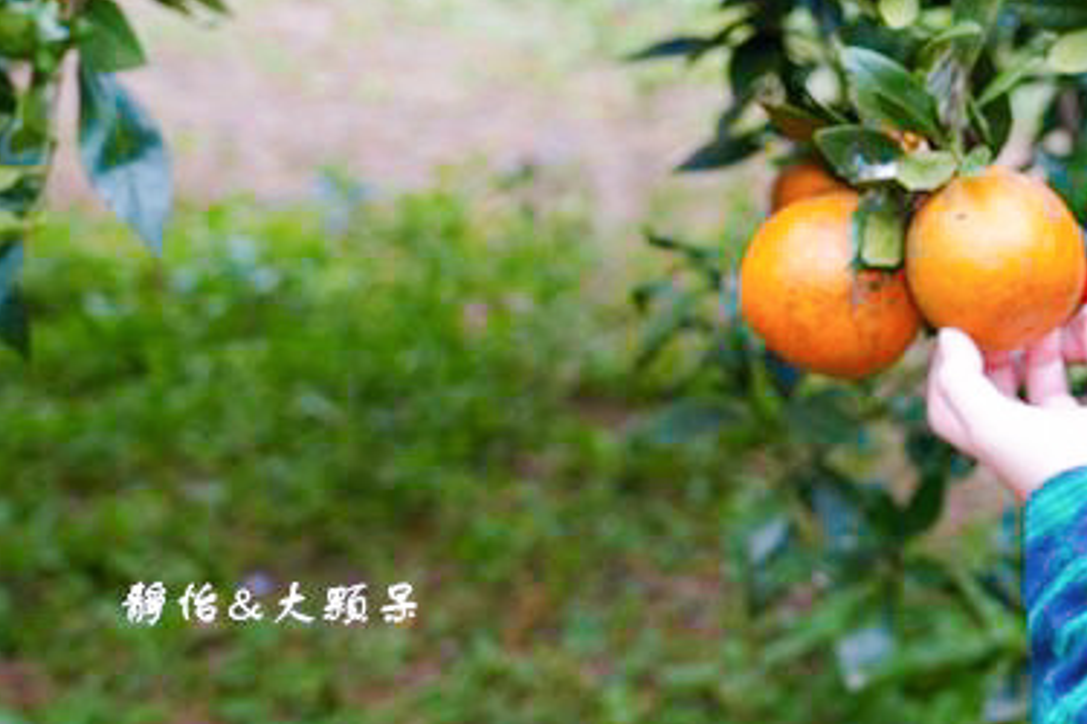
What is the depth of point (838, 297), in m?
1.10
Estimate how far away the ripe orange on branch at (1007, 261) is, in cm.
103.8
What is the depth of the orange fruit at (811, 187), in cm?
146.1
